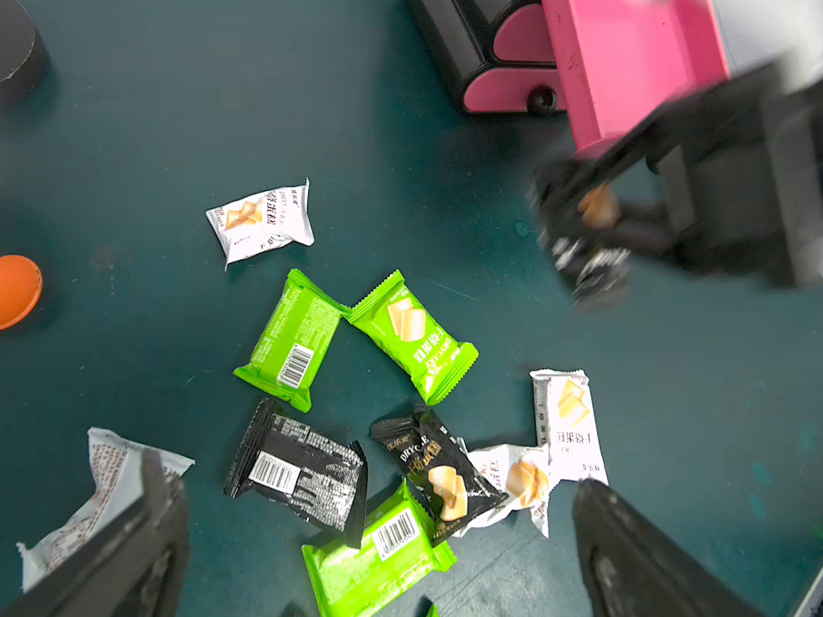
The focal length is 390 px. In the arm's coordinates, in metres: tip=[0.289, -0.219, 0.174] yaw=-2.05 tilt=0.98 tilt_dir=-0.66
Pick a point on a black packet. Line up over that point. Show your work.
Black packet: pixel (297, 467)
Where the gripper would land: (313, 500)
Gap right in the image ≈ -0.010 m
Gap up in the image ≈ 0.015 m
Image right, in the arm's axes = (cos(yaw), sin(yaw)) = (cos(-2.05), sin(-2.05)) = (-0.461, -0.887)
Image up, in the arm's axes = (-sin(yaw), cos(yaw)) = (0.887, -0.461)
Move = gap right * image right + gap up * image up = -0.010 * (-0.461, -0.887) + 0.015 * (0.887, -0.461) = (0.018, 0.002) m
Goal = tip + move = (0.289, -0.219) + (0.018, 0.002) = (0.307, -0.217) m
Distance to move = sqrt(0.018^2 + 0.002^2) = 0.018 m
Lined up to begin with (within 0.02 m)? 0.018 < 0.02, so yes
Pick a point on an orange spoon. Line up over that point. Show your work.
Orange spoon: pixel (3, 288)
Where the gripper would land: (313, 500)
Gap right in the image ≈ -0.185 m
Gap up in the image ≈ 0.100 m
Image right, in the arm's axes = (cos(yaw), sin(yaw)) = (cos(-2.05), sin(-2.05)) = (-0.461, -0.887)
Image up, in the arm's axes = (-sin(yaw), cos(yaw)) = (0.887, -0.461)
Move = gap right * image right + gap up * image up = -0.185 * (-0.461, -0.887) + 0.100 * (0.887, -0.461) = (0.174, 0.118) m
Goal = tip + move = (0.289, -0.219) + (0.174, 0.118) = (0.463, -0.101) m
Distance to move = sqrt(0.174^2 + 0.118^2) = 0.210 m
Lined up to begin with (within 0.02 m)? 0.210 >= 0.02, so no
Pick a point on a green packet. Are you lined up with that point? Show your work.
Green packet: pixel (390, 315)
Where the gripper would land: (313, 500)
Gap right in the image ≈ 0.046 m
Gap up in the image ≈ 0.111 m
Image right, in the arm's axes = (cos(yaw), sin(yaw)) = (cos(-2.05), sin(-2.05)) = (-0.461, -0.887)
Image up, in the arm's axes = (-sin(yaw), cos(yaw)) = (0.887, -0.461)
Move = gap right * image right + gap up * image up = 0.046 * (-0.461, -0.887) + 0.111 * (0.887, -0.461) = (0.077, -0.092) m
Goal = tip + move = (0.289, -0.219) + (0.077, -0.092) = (0.366, -0.311) m
Distance to move = sqrt(0.077^2 + (-0.092)^2) = 0.120 m
Lined up (within 0.02 m)? 0.120 >= 0.02, so no
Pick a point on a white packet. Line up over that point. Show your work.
White packet: pixel (262, 221)
Where the gripper would land: (313, 500)
Gap right in the image ≈ -0.051 m
Gap up in the image ≈ 0.167 m
Image right, in the arm's axes = (cos(yaw), sin(yaw)) = (cos(-2.05), sin(-2.05)) = (-0.461, -0.887)
Image up, in the arm's axes = (-sin(yaw), cos(yaw)) = (0.887, -0.461)
Move = gap right * image right + gap up * image up = -0.051 * (-0.461, -0.887) + 0.167 * (0.887, -0.461) = (0.172, -0.032) m
Goal = tip + move = (0.289, -0.219) + (0.172, -0.032) = (0.461, -0.251) m
Distance to move = sqrt(0.172^2 + (-0.032)^2) = 0.175 m
Lined up to begin with (within 0.02 m)? 0.175 >= 0.02, so no
